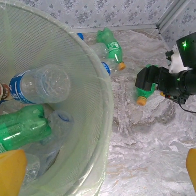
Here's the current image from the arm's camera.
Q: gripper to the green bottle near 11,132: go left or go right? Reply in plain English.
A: Pretty sure it's left.
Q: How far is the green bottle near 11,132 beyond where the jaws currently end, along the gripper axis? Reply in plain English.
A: I'd say 4.8 inches.
